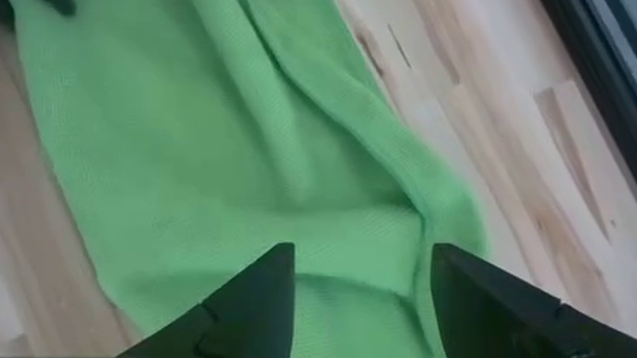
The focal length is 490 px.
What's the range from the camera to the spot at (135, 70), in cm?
23.7

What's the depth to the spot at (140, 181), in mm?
226

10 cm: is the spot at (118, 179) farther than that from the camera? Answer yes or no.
Yes

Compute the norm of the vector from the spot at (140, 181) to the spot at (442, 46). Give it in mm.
194

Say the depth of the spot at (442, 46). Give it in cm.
29.9

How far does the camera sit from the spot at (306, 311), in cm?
23.6

